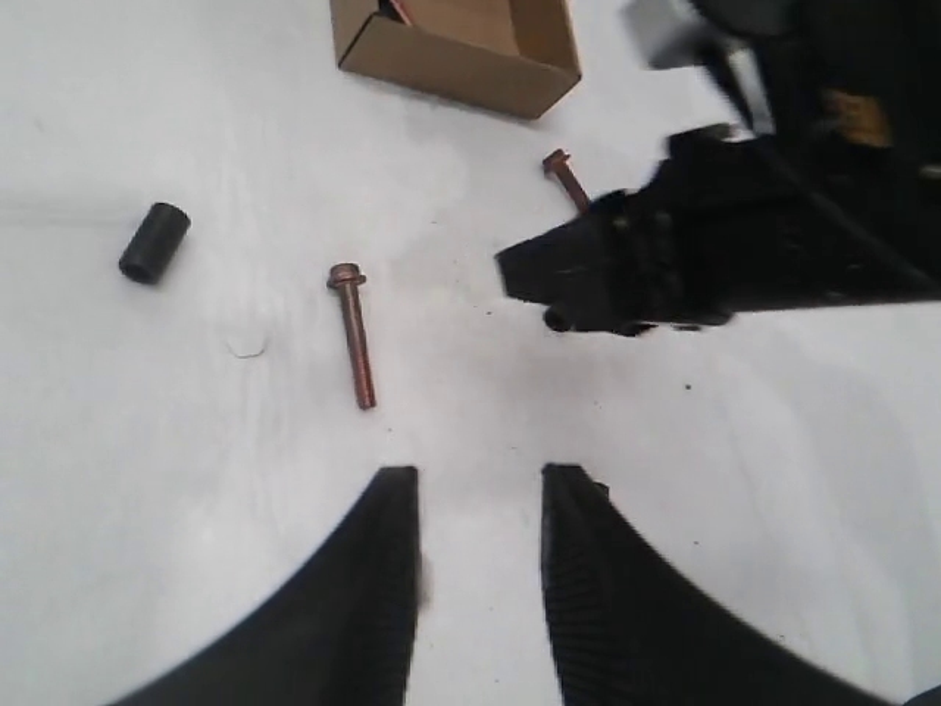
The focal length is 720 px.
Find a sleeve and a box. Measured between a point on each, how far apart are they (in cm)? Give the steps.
Sleeve: pixel (155, 243), depth ≈ 32.6 cm
Box: pixel (455, 44), depth ≈ 43.0 cm
Difference in the image plane ≈ 18.4 cm
Depth difference = 43.0 - 32.6 = 10.4 cm
Total distance = √(difference in the image plane² + depth difference²) = √(18.4² + 10.4²) = 21.1 cm
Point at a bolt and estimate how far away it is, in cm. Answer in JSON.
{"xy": [353, 336], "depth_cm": 36.5}
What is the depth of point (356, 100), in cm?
44.5
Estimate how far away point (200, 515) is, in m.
0.308
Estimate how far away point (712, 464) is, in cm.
49.2
